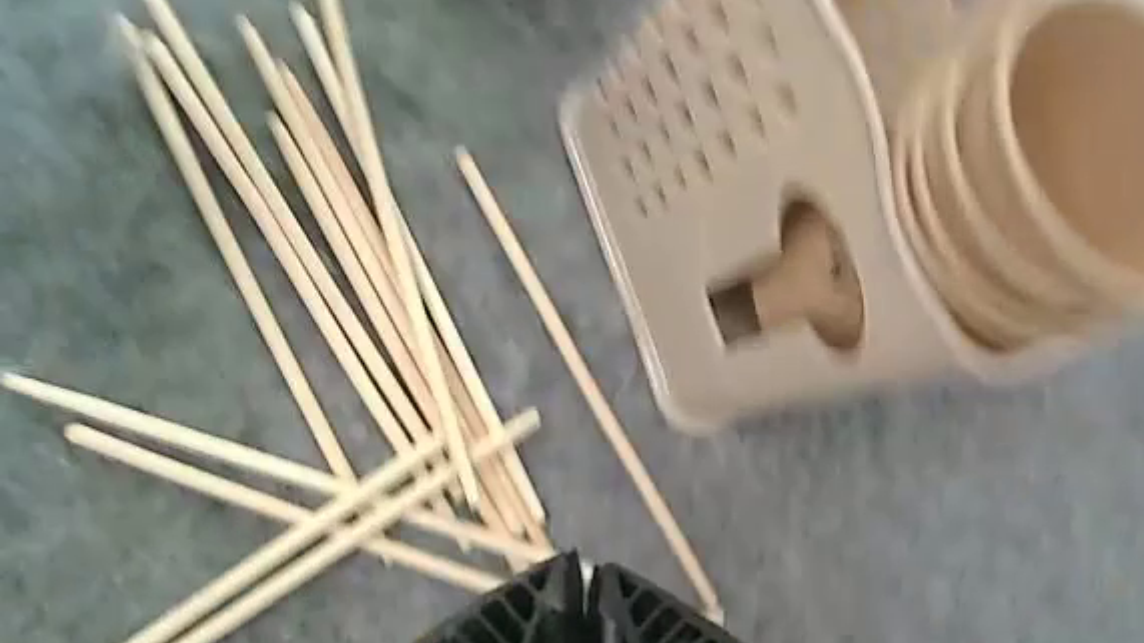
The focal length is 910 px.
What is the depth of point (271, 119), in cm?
30.5
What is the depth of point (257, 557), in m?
0.29
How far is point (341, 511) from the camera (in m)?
0.30
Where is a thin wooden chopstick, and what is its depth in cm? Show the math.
Position in the image: (163, 111)
Endpoints: (118, 20), (342, 475)
Size in pixels = √((342 - 118)² + (475 - 20)²) = 507 px
Physical size ≈ 16.2 cm
Distance = focal length × physical size / size in pixels = 910 × 16.2 / 507 = 29.1 cm
